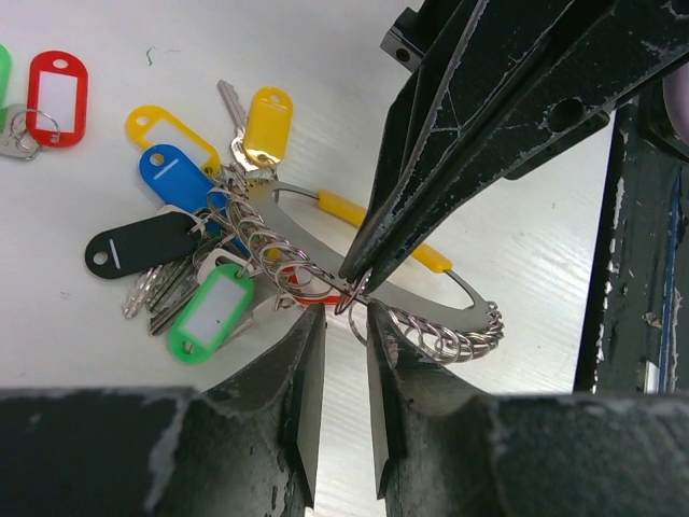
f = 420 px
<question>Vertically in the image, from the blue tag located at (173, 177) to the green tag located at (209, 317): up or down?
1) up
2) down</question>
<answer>2</answer>
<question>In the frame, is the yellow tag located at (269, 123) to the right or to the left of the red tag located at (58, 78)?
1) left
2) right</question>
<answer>2</answer>
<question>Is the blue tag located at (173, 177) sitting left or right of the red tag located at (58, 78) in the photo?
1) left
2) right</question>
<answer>2</answer>
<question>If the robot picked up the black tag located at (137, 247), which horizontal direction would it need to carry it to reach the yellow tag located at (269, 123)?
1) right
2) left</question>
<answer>1</answer>
